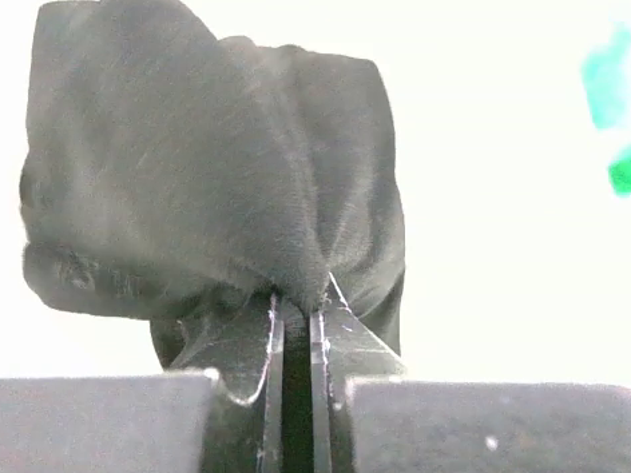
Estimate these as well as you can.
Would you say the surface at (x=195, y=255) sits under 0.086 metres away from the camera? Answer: No
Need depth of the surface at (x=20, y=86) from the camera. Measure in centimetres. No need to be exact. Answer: Approx. 29 centimetres
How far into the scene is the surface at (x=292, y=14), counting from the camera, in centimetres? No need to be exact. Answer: Approx. 32 centimetres
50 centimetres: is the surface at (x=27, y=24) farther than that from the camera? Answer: No
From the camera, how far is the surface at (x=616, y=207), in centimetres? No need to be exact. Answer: Approx. 37 centimetres
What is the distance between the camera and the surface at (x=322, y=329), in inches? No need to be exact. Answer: Approx. 4 inches
